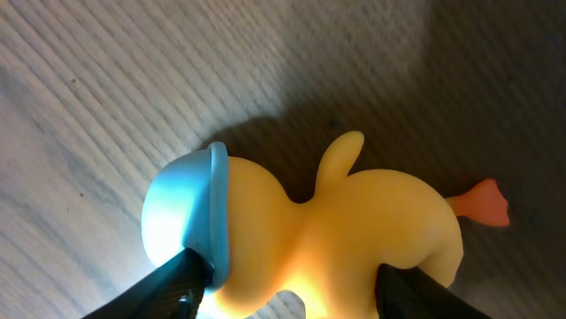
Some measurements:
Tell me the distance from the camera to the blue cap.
about 9 cm
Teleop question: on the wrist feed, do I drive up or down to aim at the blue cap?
up
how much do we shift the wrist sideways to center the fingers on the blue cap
3 cm left
